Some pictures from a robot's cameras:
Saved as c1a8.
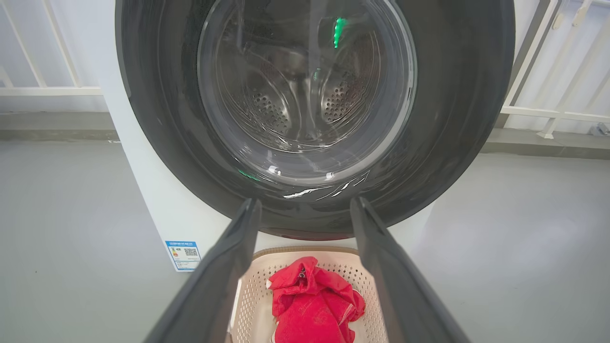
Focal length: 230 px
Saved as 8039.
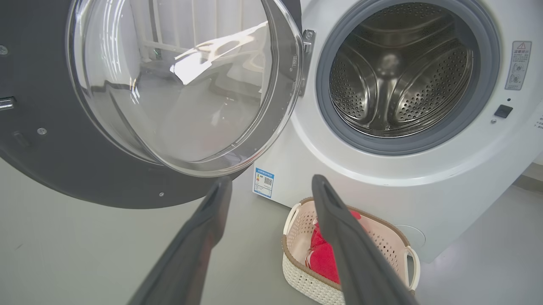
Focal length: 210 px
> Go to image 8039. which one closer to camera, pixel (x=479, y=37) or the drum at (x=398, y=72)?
Pixel (x=479, y=37) is the nearer one.
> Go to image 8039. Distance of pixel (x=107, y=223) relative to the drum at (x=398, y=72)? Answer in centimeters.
That's roughly 108.0 cm.
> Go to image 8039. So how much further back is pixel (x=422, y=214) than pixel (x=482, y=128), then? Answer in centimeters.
by 13.7 cm
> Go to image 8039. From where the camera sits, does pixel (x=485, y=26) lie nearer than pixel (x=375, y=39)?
Yes.
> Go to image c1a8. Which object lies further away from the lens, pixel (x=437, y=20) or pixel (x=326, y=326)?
I'd go with pixel (x=326, y=326).
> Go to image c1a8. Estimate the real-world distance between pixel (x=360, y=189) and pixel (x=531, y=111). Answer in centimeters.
Straight line: 160.9 cm.
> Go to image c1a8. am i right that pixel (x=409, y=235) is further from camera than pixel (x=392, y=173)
Yes.
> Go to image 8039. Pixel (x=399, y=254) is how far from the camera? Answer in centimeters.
It's roughly 50.4 cm from the lens.
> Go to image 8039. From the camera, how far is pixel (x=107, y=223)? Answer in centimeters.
About 60.7 cm from the camera.
